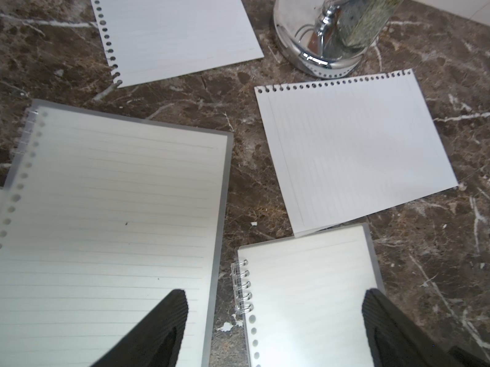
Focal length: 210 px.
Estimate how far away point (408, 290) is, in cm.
23.8
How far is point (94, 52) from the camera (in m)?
0.230
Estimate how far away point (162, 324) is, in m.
0.076
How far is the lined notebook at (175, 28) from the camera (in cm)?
25.3
